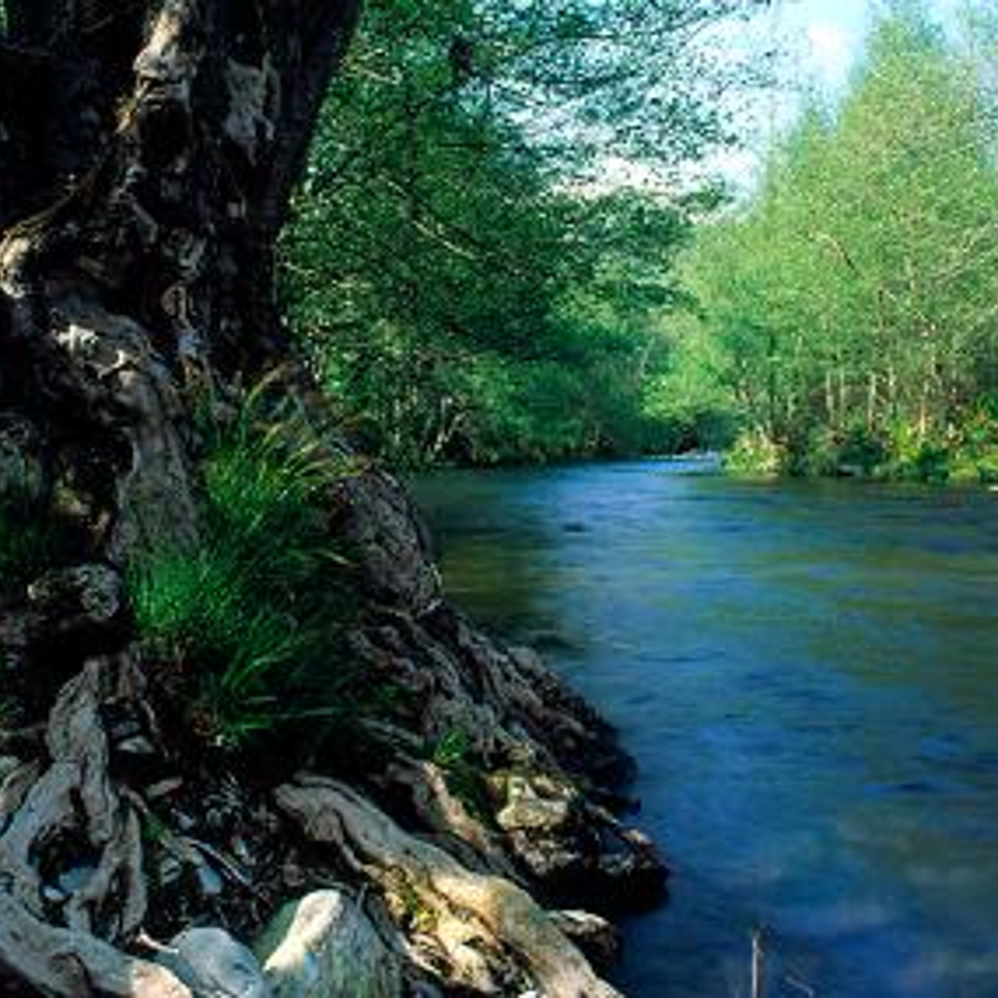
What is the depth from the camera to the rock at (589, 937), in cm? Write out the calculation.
Opposite edges: (552, 909), (608, 966)
Physical span parallel to the image plane ≈ 33.4 cm
Span in the image = √((608 − 552)² + (966 − 909)²) = 80 px
Focal length ≈ 1310 px
Distance = focal length × physical span ÷ span in the image = 1310 × 33.4 ÷ 80 = 546.9 cm
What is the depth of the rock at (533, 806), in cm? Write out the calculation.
Opposite edges: (495, 815), (571, 815)
Physical span parallel to the image plane ≈ 35.9 cm
Span in the image = 571 − 495 = 76 px
Distance = focal length × physical span ÷ span in the image = 1310 × 35.9 ÷ 76 = 618.8 cm
